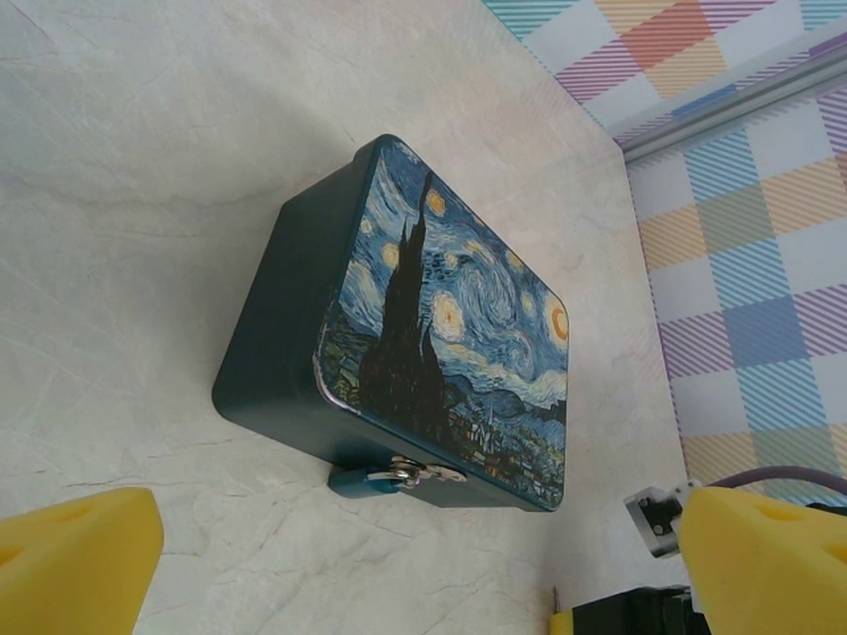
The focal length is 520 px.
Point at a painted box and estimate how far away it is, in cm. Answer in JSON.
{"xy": [395, 334], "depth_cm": 20.3}
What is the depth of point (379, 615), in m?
0.259
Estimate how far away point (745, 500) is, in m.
0.081
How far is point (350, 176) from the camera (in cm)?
22.4
